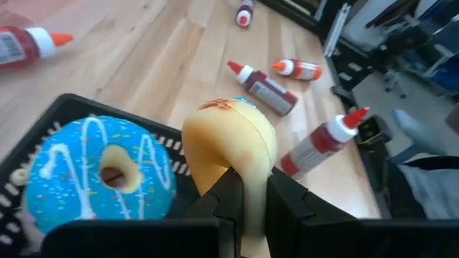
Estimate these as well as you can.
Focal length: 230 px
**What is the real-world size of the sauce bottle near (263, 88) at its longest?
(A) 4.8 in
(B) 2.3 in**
(A) 4.8 in

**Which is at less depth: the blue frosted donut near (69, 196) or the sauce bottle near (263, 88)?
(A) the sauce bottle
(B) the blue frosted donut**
(B) the blue frosted donut

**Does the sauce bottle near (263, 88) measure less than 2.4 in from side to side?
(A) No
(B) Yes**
(B) Yes

